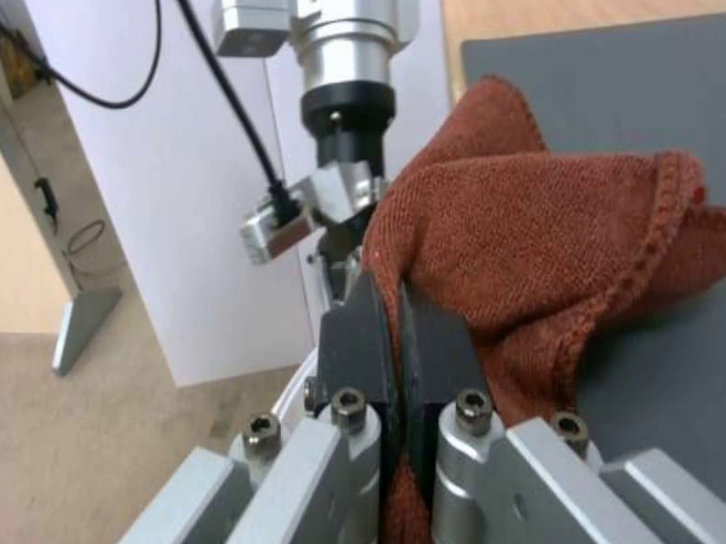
Find the difference in distance from the camera, the point at column 82, row 522 versus the point at column 362, row 528. Measure in centimeters.
92.0 cm
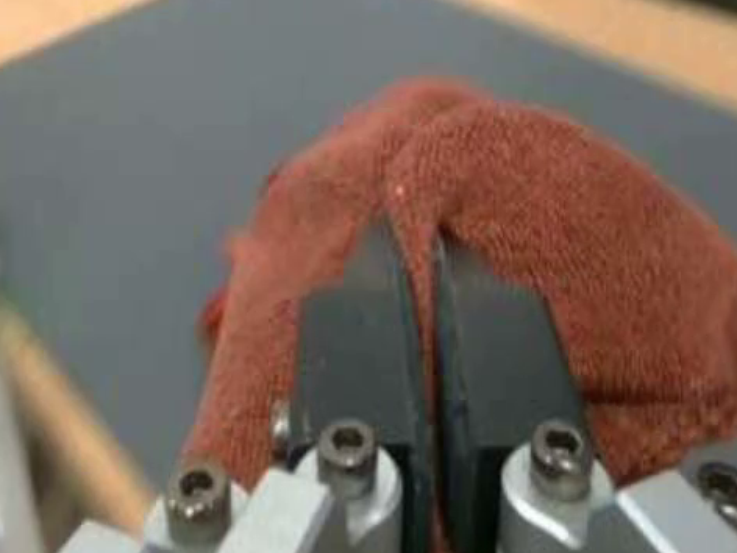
Find the difference in distance from the camera, the point at column 3, row 402 versus the towel at column 594, row 253. Measure in centimeters.
19.7 cm
